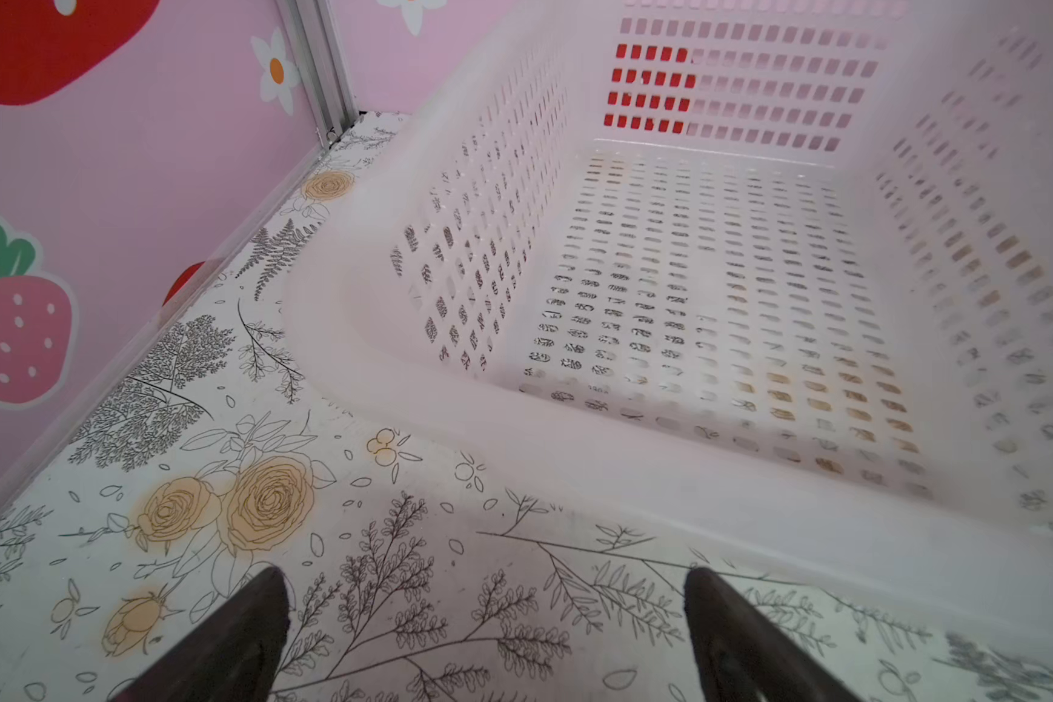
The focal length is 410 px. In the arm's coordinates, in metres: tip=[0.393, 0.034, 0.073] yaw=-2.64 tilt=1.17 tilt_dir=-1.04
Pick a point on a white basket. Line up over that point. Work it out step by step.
White basket: at (721, 215)
Spot straight below the gripper: (496, 637)
Error right in the image ≈ 0.153 m
Error up in the image ≈ 0.215 m
Image right, in the arm's axes = (cos(yaw), sin(yaw)) = (cos(-2.64), sin(-2.64)) = (-0.877, -0.481)
Image up, in the arm's axes = (-sin(yaw), cos(yaw)) = (0.481, -0.877)
Move = error right · image right + error up · image up = 0.153 · (-0.877, -0.481) + 0.215 · (0.481, -0.877) = (-0.031, -0.262) m
Target = tip + move = (0.393, 0.034) + (-0.031, -0.262) = (0.362, -0.228) m
Distance to move = √((-0.031)² + (-0.262)²) = 0.264 m
Lined up before the move (within 0.02 m)? 0.264 ≥ 0.02, so no
